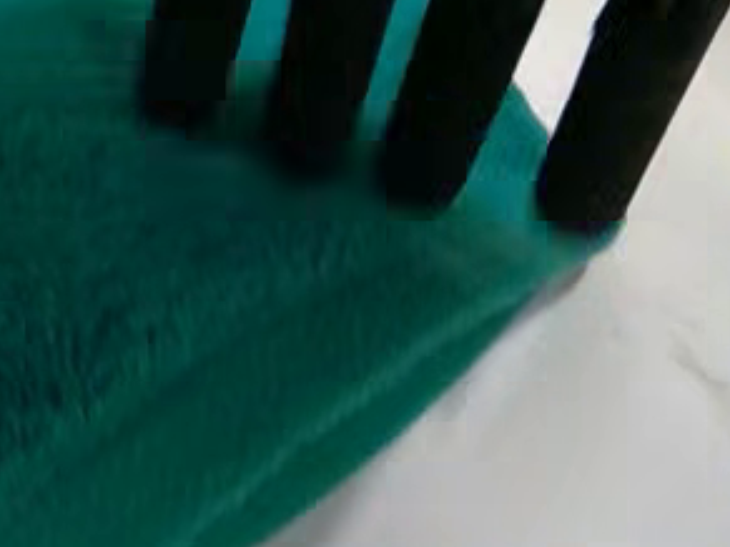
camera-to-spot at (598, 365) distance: 0.225 meters.
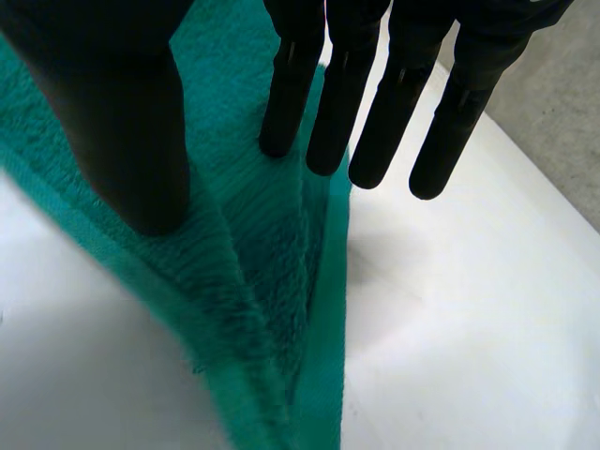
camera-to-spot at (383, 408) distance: 0.147 meters.
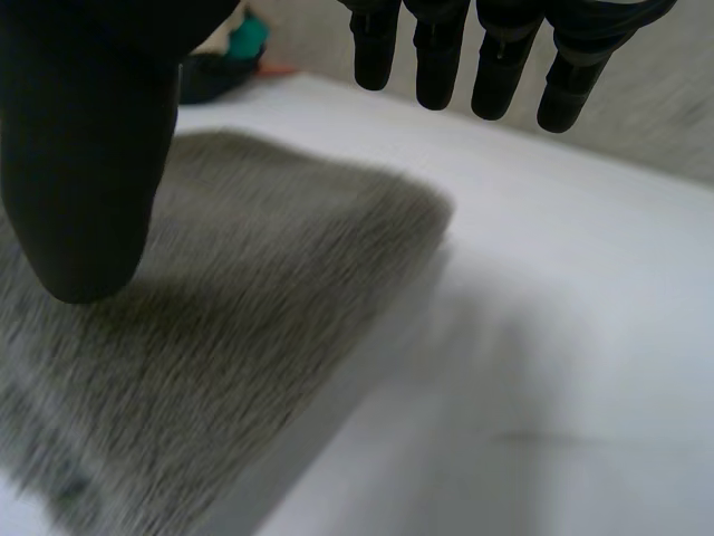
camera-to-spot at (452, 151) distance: 0.482 meters.
